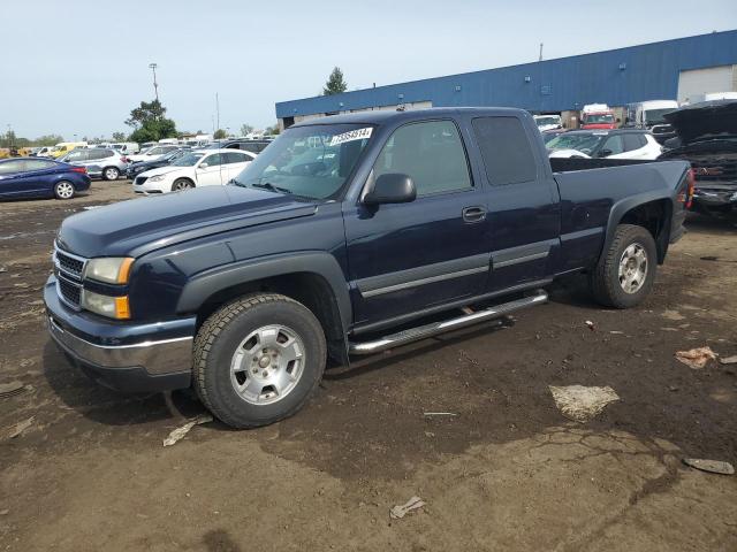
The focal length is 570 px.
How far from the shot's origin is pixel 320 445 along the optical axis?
326 cm

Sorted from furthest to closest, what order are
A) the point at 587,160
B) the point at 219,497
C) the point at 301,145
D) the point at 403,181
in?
1. the point at 587,160
2. the point at 301,145
3. the point at 403,181
4. the point at 219,497

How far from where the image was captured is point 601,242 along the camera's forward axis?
503 cm

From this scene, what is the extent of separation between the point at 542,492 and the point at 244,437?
1687mm

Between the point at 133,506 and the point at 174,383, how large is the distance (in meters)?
0.66

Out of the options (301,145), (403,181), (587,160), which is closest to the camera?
(403,181)

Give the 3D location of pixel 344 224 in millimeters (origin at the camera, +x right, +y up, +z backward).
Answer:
(-145, 314, -3521)

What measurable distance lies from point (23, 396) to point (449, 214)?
3.21m

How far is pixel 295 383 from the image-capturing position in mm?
3516

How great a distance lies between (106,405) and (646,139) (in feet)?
41.1

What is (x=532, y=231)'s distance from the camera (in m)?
4.42

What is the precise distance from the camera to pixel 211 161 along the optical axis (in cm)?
1686

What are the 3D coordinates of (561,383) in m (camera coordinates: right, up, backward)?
(1.33, -0.74, -3.97)

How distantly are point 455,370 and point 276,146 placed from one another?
2.23m

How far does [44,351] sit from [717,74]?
37899 millimetres

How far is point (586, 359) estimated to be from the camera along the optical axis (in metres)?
4.37

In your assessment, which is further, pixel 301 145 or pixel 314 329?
pixel 301 145

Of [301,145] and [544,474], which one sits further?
[301,145]

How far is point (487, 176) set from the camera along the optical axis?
4199mm

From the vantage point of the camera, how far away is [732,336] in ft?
15.5

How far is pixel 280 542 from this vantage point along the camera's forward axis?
2.50 meters

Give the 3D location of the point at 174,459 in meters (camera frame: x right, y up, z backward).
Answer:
(-1.07, -1.01, -3.16)

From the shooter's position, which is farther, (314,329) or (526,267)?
(526,267)
